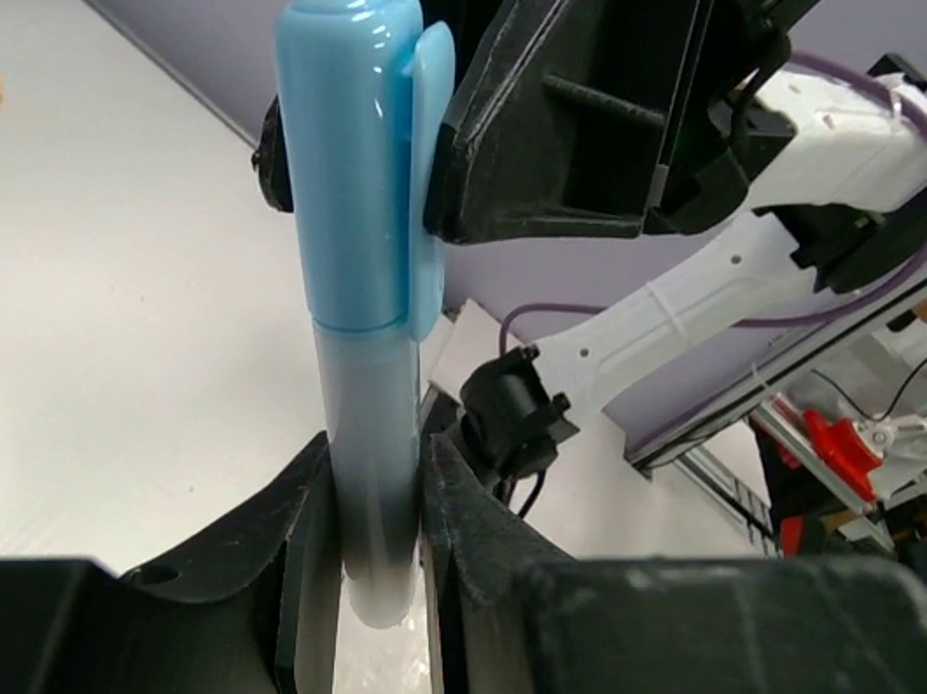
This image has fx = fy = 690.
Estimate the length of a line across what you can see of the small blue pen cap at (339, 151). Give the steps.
Actual size ≈ 1.4 cm
Endpoints: (287, 149), (410, 154)
Size in the image = √((410 - 287)² + (154 - 149)²) = 123 px
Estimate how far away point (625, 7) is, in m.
0.13
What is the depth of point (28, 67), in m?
0.58
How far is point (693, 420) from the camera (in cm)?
78.7
